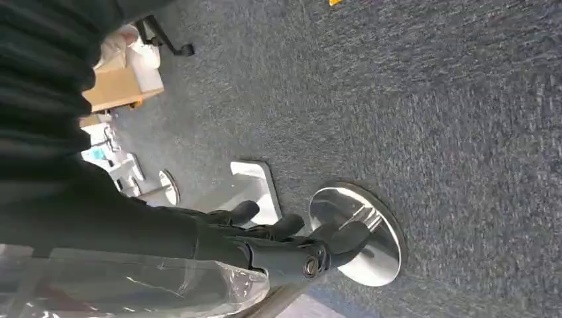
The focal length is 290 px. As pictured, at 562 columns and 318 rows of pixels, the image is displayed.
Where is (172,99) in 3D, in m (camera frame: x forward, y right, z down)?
(1.658, -0.632, -0.356)

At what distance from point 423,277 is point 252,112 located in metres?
0.78

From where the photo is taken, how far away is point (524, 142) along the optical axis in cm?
50.5

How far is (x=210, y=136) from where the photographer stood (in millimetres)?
1450

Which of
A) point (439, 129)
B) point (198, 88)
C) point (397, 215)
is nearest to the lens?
point (439, 129)

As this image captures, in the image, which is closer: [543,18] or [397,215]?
[543,18]

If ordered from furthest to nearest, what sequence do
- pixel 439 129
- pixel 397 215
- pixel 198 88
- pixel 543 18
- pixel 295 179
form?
pixel 198 88
pixel 295 179
pixel 397 215
pixel 439 129
pixel 543 18

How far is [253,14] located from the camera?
918mm

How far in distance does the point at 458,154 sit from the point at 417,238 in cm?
25.8

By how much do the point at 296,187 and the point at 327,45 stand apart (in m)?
0.51

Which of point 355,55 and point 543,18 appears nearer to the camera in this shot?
point 543,18

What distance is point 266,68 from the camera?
957mm

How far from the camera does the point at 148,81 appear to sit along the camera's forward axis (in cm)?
176.5

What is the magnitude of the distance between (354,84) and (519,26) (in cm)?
33.6

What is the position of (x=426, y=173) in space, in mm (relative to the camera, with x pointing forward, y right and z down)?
(662, 336, 30)

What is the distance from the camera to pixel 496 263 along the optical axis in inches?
24.05

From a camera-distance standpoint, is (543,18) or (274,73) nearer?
(543,18)

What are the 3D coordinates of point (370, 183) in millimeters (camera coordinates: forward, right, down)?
(795, 246, 63)

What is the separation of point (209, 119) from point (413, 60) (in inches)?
40.07

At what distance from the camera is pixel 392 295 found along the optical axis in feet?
2.88

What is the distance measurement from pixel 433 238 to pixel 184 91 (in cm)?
130.7

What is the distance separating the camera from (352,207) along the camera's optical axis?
84.3 centimetres

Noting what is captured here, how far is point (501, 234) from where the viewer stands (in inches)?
22.99
